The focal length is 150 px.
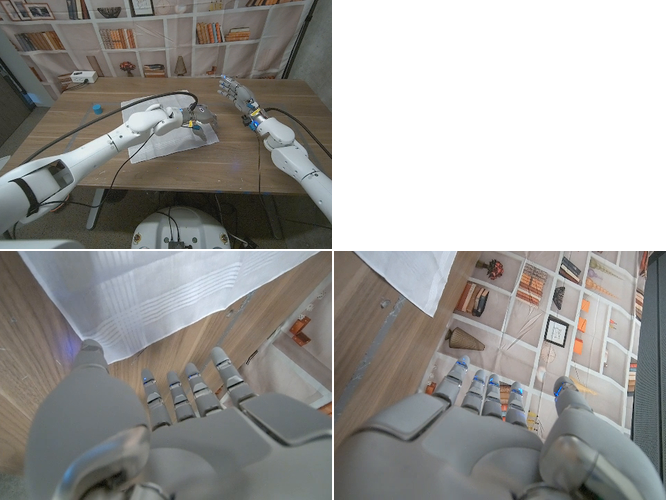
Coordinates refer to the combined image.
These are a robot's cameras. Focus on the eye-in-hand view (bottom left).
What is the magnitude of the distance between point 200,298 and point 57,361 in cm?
19.0

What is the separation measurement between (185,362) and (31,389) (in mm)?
265

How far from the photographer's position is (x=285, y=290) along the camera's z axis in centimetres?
32.7

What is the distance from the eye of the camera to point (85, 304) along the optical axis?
13.4 centimetres

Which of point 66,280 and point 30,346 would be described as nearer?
point 66,280

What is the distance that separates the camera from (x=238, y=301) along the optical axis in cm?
26.7

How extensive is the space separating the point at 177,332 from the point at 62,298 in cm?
15.7

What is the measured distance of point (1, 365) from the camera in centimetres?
13.2

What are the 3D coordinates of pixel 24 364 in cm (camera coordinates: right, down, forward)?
(-14.3, -1.0, 14.4)

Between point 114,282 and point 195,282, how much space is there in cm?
9.6

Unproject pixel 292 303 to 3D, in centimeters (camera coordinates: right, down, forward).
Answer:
(30.8, -16.0, 40.6)

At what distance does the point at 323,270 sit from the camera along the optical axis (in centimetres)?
35.1

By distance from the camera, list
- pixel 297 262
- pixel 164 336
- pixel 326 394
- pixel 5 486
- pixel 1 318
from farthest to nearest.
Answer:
pixel 5 486
pixel 326 394
pixel 297 262
pixel 164 336
pixel 1 318

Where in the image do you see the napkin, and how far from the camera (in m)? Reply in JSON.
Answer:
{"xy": [164, 299], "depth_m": 0.179}

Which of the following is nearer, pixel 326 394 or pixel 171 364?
pixel 171 364

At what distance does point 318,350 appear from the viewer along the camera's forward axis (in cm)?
43.2

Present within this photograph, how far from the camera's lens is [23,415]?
195 millimetres

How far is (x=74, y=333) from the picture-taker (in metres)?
0.150
